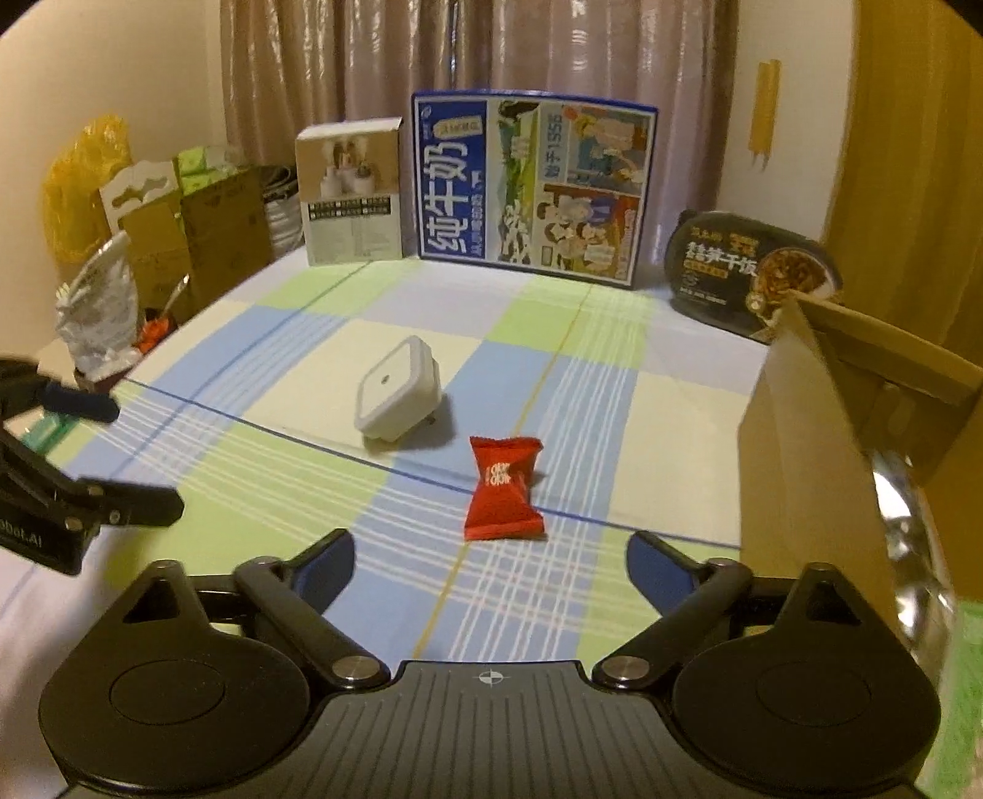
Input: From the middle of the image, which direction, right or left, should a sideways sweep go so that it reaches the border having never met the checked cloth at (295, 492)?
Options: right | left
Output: right
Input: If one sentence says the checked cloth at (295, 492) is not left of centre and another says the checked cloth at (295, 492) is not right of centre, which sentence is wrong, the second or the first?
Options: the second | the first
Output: the first
